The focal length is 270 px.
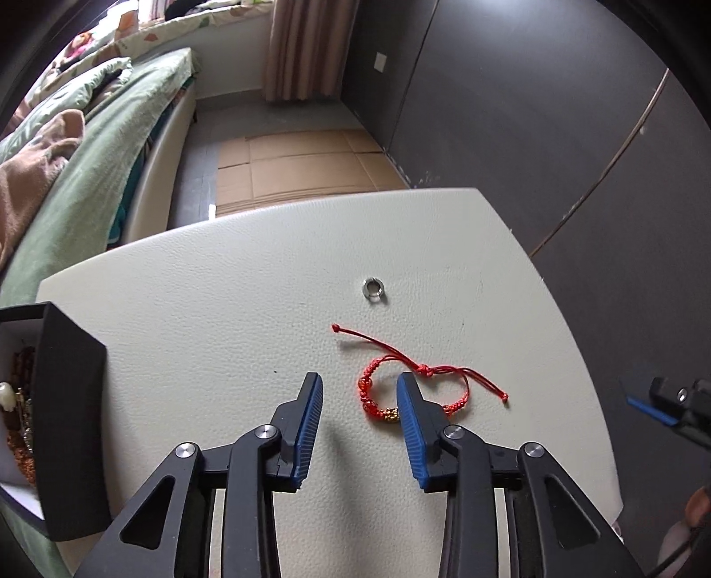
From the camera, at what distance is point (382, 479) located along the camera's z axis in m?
0.117

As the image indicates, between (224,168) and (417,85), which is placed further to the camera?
(224,168)

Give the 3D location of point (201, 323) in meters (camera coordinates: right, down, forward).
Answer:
(-0.088, 0.008, 0.136)

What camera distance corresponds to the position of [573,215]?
0.396 metres

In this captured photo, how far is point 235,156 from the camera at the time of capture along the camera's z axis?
870 millimetres

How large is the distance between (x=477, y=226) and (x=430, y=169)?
2.303 ft

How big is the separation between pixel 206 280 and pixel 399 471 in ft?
0.503

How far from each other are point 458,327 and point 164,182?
766 millimetres

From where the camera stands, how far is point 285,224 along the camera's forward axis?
178 millimetres

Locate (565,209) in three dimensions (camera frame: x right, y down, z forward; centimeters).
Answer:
(42.3, -20.3, 41.0)

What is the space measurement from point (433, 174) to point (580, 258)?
53.8cm

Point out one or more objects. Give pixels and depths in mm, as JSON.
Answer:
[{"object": "counter", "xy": [222, 302], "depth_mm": 145}]

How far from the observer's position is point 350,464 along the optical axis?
118 millimetres

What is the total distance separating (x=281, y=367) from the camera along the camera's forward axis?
0.135 metres

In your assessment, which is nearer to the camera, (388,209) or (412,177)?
(388,209)

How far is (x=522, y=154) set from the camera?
18.23 inches

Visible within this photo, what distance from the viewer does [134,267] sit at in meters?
0.141

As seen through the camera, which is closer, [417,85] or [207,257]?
[207,257]
